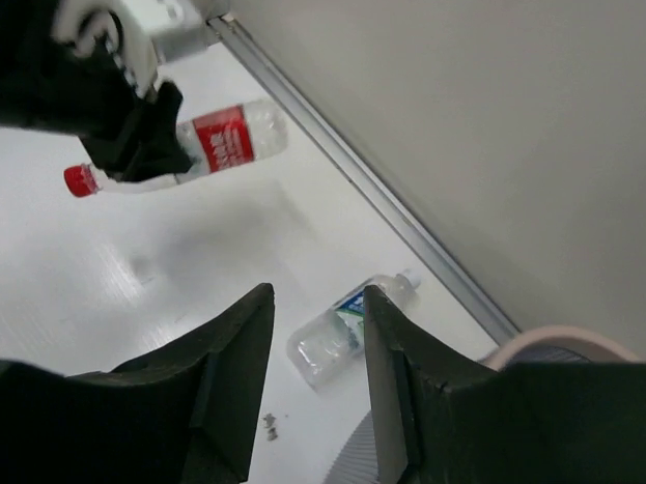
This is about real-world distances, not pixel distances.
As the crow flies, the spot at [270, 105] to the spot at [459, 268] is 37.4 cm.
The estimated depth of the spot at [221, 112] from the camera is 42.3 cm.
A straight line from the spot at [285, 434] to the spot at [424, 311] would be 25.0 cm long.
